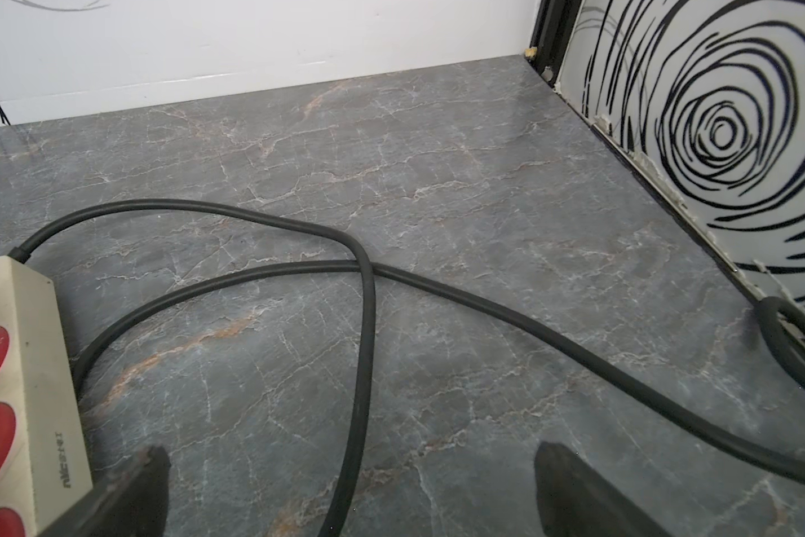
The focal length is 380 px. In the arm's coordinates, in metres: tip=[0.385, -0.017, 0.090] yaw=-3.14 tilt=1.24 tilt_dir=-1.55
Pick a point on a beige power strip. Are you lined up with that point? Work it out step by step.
Beige power strip: at (16, 379)
Spot straight below the gripper: (363, 533)
Error right in the image ≈ -0.151 m
Error up in the image ≈ 0.045 m
Image right, in the arm's axes = (cos(yaw), sin(yaw)) = (cos(-3.14), sin(-3.14)) = (-1.000, -0.002)
Image up, in the arm's axes = (-sin(yaw), cos(yaw)) = (0.002, -1.000)
Move = error right * image right + error up * image up = -0.151 * (-1.000, -0.002) + 0.045 * (0.002, -1.000) = (0.151, -0.045) m
Target = tip + move = (0.385, -0.017) + (0.151, -0.045) = (0.536, -0.062) m
Distance to move = sqrt(0.151^2 + (-0.045)^2) = 0.158 m
Lined up (within 0.02 m)? 0.158 >= 0.02, so no
